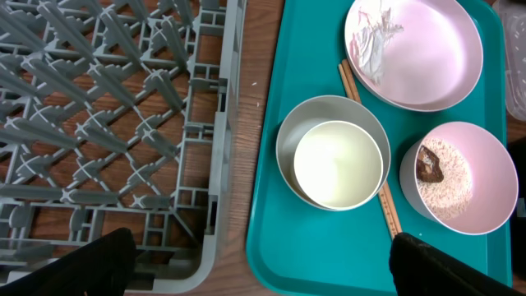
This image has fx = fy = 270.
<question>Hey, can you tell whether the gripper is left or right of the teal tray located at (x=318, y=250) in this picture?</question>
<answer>Left.</answer>
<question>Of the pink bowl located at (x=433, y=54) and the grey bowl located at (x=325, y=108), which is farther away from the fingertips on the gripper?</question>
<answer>The pink bowl.</answer>
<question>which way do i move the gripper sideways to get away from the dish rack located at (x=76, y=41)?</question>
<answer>Right.</answer>
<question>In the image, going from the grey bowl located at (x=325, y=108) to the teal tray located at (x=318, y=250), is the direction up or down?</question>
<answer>Down.</answer>
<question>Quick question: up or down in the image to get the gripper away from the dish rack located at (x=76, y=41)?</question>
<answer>Down.</answer>
